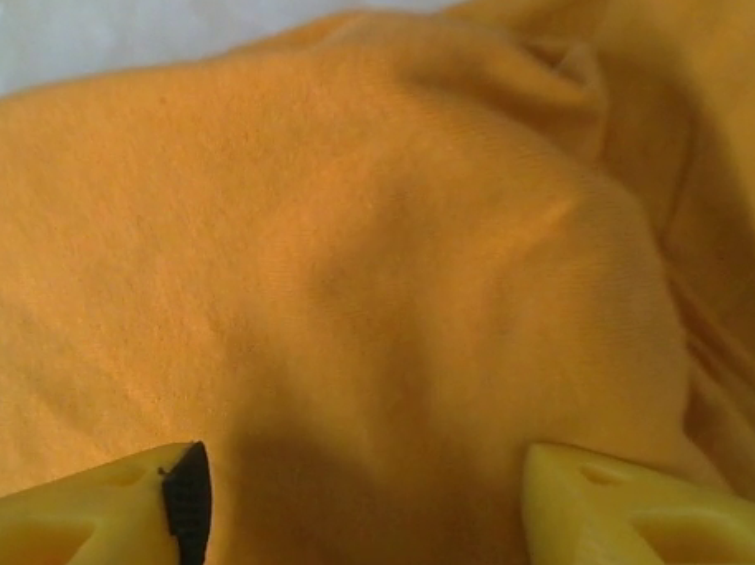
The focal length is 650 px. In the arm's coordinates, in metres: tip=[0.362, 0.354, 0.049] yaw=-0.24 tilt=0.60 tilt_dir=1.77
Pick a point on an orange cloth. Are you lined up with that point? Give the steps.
Orange cloth: at (369, 253)
Spot straight below the gripper: (364, 477)
Error right in the image: about 0.004 m
Error up in the image: about 0.032 m
Image right, in the arm's axes = (cos(yaw), sin(yaw)) = (cos(-0.24), sin(-0.24)) = (0.971, -0.238)
Image up, in the arm's axes = (-sin(yaw), cos(yaw)) = (0.238, 0.971)
Move = error right * image right + error up * image up = 0.004 * (0.971, -0.238) + 0.032 * (0.238, 0.971) = (0.011, 0.030) m
Target = tip + move = (0.362, 0.354) + (0.011, 0.030) = (0.373, 0.384) m
Length of the move = sqrt(0.011^2 + 0.030^2) = 0.032 m
Lined up (within 0.02 m)? 0.032 >= 0.02, so no
